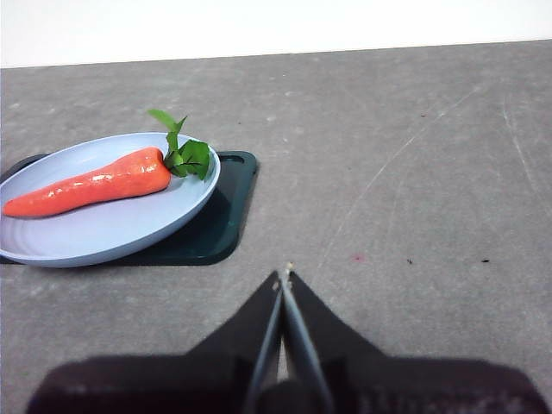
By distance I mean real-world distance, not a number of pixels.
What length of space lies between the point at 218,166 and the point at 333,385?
0.964 ft

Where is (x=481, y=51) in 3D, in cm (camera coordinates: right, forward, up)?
(32.5, 63.8, 25.3)

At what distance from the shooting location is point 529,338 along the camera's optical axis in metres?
0.23

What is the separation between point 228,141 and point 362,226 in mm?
211

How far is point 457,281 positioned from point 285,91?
15.23 inches

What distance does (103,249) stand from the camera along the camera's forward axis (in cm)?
26.6

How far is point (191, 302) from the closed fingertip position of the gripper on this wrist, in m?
0.16

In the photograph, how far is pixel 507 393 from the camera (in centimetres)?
5.2

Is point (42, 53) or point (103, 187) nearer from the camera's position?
point (103, 187)

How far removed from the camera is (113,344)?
0.24m

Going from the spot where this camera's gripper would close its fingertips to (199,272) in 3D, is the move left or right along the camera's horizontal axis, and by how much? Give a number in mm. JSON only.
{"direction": "left", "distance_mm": 63}

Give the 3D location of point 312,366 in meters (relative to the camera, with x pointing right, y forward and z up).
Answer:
(0.006, 0.081, -0.034)

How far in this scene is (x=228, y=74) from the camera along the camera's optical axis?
2.110 ft

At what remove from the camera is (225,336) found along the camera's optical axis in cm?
8.6

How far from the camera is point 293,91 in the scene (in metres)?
0.56

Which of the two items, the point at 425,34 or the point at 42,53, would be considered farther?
the point at 42,53

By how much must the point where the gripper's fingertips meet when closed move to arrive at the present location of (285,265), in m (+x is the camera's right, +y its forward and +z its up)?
(0.001, 0.165, -0.014)

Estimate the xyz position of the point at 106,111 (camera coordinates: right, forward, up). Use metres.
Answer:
(-0.249, 0.553, 0.133)

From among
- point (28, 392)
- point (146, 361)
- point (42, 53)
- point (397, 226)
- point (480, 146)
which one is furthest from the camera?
point (42, 53)

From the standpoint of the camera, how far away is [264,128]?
0.47 m

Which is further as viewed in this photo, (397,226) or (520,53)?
(520,53)

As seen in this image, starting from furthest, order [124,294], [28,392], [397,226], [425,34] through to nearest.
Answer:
1. [425,34]
2. [397,226]
3. [124,294]
4. [28,392]

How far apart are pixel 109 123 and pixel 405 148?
0.38 m

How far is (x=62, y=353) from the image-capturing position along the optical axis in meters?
0.24

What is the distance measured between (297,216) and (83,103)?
429mm

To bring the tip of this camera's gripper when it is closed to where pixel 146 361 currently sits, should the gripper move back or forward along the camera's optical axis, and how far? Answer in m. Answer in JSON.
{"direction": "back", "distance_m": 0.066}

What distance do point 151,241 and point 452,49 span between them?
603mm
